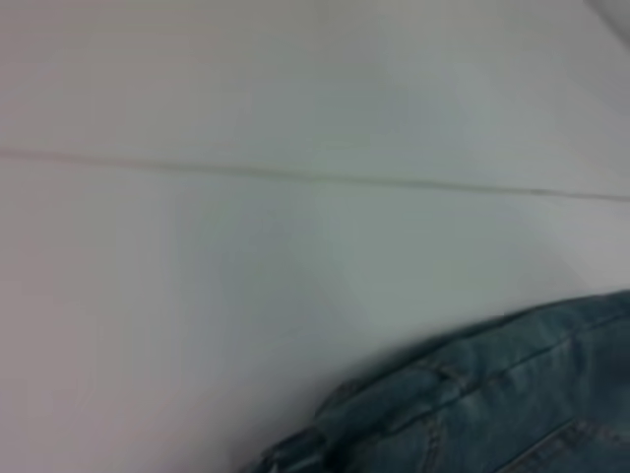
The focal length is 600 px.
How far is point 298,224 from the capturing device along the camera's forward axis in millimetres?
372

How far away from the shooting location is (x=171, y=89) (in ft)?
1.312

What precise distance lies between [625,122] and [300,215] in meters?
0.539

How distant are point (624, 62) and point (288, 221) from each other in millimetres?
745

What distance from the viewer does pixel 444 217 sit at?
444 millimetres

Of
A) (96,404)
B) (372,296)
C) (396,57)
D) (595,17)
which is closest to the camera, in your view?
(96,404)

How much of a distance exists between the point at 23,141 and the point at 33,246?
69 mm

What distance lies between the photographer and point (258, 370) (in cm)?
29.5

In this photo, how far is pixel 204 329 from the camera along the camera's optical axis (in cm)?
29.7

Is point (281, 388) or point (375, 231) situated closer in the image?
point (281, 388)

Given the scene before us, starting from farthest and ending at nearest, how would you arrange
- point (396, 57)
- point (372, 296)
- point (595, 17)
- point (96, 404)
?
point (595, 17)
point (396, 57)
point (372, 296)
point (96, 404)

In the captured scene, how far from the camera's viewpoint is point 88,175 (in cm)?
32.5

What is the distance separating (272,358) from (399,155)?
0.227m

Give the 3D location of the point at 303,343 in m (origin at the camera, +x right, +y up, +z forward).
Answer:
(-0.003, -0.055, 0.316)

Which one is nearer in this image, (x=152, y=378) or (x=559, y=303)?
(x=152, y=378)

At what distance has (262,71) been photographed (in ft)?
1.508

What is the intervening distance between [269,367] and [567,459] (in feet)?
0.559

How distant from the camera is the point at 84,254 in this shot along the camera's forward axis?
29.4cm

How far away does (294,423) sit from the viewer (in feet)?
0.933

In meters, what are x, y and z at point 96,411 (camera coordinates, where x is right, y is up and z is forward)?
(-0.088, -0.071, 0.251)

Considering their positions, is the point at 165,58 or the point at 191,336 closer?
the point at 191,336

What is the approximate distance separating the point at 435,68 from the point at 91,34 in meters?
0.334

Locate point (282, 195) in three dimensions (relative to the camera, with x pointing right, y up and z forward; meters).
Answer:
(-0.017, 0.028, 0.381)
